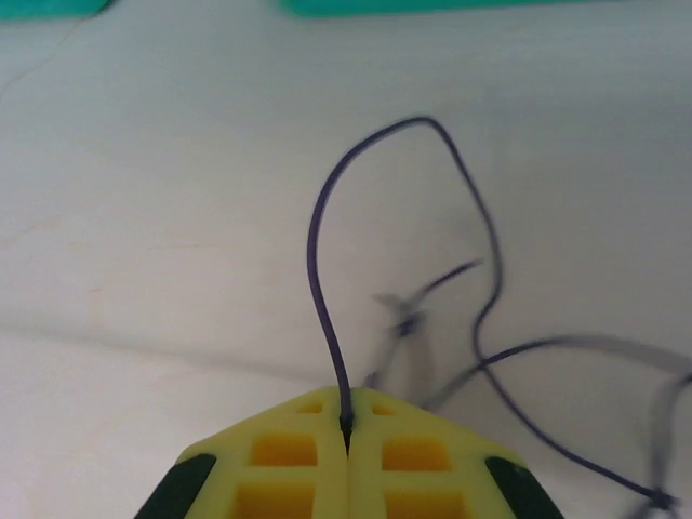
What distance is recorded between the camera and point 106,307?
6.20 inches

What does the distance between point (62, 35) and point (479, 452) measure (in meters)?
0.23

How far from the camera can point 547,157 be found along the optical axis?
0.14m

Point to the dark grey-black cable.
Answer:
[311,254]

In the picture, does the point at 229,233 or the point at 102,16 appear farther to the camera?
the point at 102,16

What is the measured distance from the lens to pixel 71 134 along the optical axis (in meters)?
0.17

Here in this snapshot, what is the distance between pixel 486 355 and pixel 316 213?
72mm

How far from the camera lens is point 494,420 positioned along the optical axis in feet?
0.41

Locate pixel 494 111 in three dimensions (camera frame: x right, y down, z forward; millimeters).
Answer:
(51, -50, 143)

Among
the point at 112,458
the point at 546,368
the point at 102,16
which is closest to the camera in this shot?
the point at 546,368

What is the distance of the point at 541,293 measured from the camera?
130 millimetres

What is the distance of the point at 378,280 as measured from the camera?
140mm

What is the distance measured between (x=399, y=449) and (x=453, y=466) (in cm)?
1.1

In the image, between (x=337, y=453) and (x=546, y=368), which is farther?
(x=546, y=368)

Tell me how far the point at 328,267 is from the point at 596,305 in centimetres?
8.4

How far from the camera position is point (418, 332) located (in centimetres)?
13.5

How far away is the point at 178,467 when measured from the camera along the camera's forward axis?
0.06 meters

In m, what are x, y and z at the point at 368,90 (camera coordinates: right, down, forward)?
(0.009, -0.061, 0.153)
